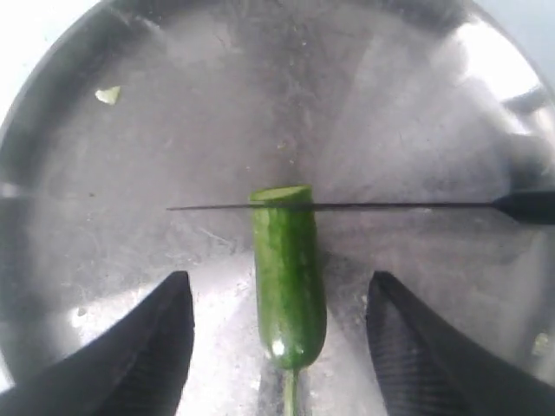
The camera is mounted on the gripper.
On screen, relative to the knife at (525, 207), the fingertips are lower.
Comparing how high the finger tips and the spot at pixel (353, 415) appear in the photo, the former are higher.
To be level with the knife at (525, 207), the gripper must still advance 6.9 cm.
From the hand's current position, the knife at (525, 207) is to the right.
